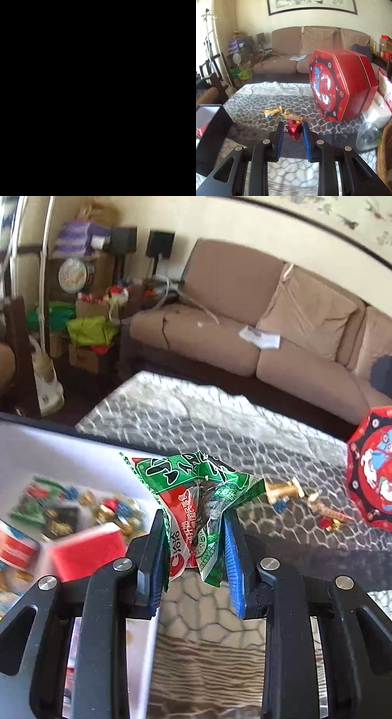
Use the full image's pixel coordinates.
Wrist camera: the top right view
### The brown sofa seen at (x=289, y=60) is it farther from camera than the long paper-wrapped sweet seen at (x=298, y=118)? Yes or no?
Yes

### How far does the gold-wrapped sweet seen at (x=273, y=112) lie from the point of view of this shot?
Approx. 41.0 cm

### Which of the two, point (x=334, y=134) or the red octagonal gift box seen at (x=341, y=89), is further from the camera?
Point (x=334, y=134)

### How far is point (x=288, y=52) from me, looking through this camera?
Approx. 141.4 cm

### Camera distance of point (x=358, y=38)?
Approx. 97.1 cm

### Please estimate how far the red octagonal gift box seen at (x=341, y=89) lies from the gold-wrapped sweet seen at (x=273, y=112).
Approx. 30.5 cm

